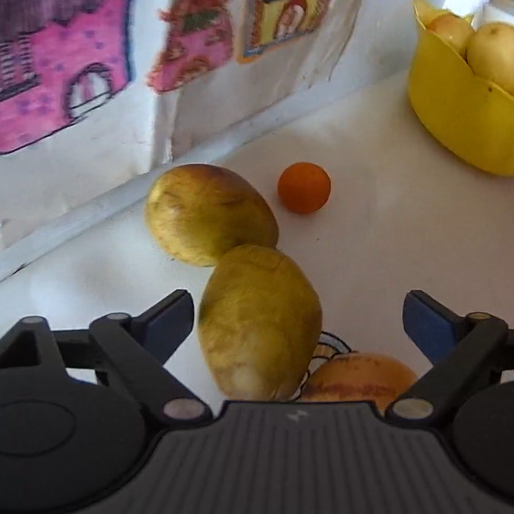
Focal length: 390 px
In photo terms, if a rope tied to the striped yellow melon at (361, 379) is pulled rightwards, does the striped yellow melon at (361, 379) move toward the centre or away from the centre?
away from the centre
If a radar at the camera scanned the scene, which of the yellow-green mango at (259, 321) or the small orange at (304, 188) would give the shorter echo delay?
the yellow-green mango
If the yellow-green mango at (259, 321) were moved to the other side of the striped yellow melon at (361, 379), which way would it travel in the picture, right or left?
right
In a top-to-bottom list of what's in the photo, would the striped yellow melon at (361, 379) be placed after the small orange at (304, 188)?
yes
If your eyes travel down the frame, which of the striped yellow melon at (361, 379) or the small orange at (304, 188) is the final one they meet?
the striped yellow melon
